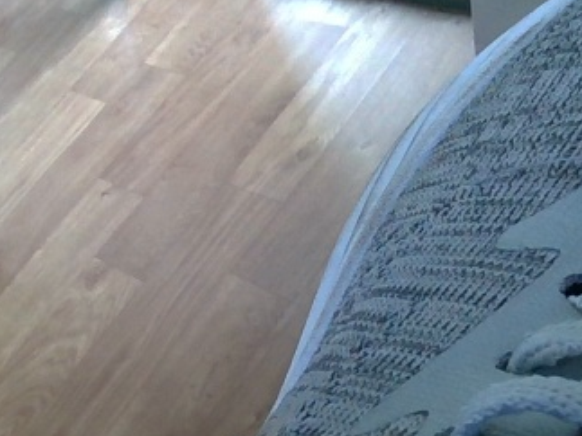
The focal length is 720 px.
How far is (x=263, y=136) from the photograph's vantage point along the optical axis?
1103 mm

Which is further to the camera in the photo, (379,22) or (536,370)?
(379,22)

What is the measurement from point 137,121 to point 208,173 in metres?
0.206

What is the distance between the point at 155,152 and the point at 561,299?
1.089 metres

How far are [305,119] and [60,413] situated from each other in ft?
1.802

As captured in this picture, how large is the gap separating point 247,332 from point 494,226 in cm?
78.5

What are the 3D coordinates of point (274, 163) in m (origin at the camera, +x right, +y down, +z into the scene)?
(-0.025, -0.077, 1.058)

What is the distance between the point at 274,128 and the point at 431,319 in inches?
40.14

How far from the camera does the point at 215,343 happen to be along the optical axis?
0.879 meters

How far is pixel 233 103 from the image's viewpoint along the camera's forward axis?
1.170 metres

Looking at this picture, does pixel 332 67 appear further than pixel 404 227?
Yes

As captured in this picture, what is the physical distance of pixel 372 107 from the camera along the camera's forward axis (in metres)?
1.080

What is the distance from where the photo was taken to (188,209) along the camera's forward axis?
104.4 cm

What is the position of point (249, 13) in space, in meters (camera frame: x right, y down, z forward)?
(-0.076, -0.356, 1.319)

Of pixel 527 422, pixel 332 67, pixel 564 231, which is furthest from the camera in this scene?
pixel 332 67

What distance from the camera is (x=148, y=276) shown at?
3.216 ft

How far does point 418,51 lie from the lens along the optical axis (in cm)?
113.2

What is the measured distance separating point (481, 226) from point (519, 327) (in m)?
0.021

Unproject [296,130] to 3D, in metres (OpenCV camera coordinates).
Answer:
(0.005, -0.126, 1.091)

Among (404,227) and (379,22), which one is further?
(379,22)

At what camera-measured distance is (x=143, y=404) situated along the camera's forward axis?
847mm

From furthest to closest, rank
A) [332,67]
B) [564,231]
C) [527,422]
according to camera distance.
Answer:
1. [332,67]
2. [564,231]
3. [527,422]

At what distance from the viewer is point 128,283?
3.213 ft
